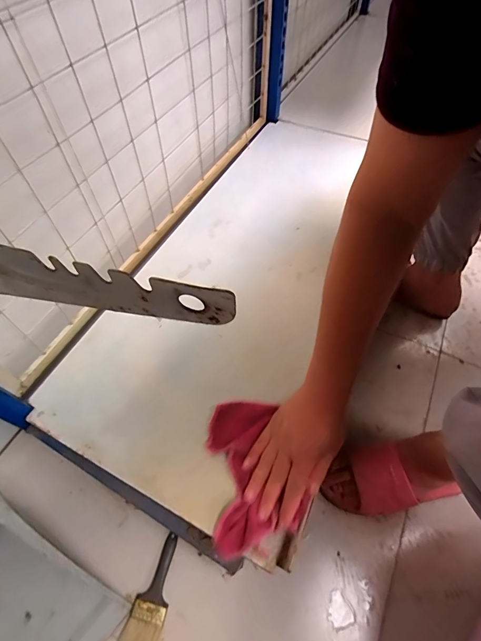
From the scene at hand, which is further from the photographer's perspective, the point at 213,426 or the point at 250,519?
the point at 213,426

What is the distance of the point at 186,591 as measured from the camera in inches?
17.58

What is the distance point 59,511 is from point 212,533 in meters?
0.255

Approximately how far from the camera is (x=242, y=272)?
0.616m

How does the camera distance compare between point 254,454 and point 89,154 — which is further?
point 89,154

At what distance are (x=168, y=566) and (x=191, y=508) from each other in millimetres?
134

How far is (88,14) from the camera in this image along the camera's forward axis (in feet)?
1.393

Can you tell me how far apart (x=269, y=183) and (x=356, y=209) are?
0.471 metres

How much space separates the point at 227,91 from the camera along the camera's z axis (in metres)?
0.699

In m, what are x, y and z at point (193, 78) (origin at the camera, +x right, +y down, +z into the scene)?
(-0.082, -0.422, 0.586)

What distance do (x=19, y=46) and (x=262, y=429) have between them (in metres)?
0.526

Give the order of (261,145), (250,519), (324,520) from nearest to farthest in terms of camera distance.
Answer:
(250,519) < (324,520) < (261,145)

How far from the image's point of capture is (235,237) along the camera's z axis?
67.0 cm

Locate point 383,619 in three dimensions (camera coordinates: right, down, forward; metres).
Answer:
(0.181, 0.379, 0.428)

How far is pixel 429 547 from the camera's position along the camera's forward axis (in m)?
0.476

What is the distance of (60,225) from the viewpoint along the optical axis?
1.491 feet

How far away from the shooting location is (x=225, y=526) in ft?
1.257

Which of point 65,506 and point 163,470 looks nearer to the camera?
point 163,470

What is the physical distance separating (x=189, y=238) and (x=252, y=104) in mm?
416

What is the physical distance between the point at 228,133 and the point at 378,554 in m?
0.848

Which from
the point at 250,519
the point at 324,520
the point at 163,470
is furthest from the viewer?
the point at 324,520

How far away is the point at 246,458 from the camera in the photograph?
419 mm

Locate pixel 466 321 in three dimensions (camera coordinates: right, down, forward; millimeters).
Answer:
(448, 3, 668)
